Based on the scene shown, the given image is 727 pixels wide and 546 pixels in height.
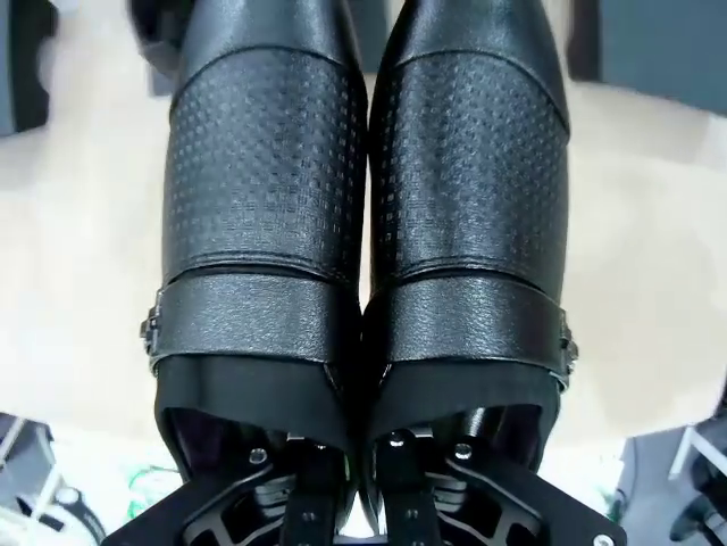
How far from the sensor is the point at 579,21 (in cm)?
30.9

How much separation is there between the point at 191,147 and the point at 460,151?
3.30 inches

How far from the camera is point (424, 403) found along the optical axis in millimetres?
103

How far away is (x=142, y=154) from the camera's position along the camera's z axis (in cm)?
37.9

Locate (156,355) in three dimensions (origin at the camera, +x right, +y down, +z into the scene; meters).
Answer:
(-0.062, 0.023, 0.113)

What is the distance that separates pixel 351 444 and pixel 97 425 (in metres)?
0.497

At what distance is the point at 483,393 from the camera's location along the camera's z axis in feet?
0.335

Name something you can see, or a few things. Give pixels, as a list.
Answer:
- strapped shoes (364,251)

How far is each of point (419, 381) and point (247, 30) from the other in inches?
4.92

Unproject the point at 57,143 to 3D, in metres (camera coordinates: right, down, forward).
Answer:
(-0.364, -0.162, 0.376)

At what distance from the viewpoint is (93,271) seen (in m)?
0.404

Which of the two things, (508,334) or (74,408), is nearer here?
(508,334)

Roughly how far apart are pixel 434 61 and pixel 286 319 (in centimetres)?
9.2

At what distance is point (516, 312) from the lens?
0.108m

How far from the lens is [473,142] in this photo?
0.115 metres

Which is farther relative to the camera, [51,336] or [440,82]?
[51,336]

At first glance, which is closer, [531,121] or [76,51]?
[531,121]

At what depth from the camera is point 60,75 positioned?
14.08 inches
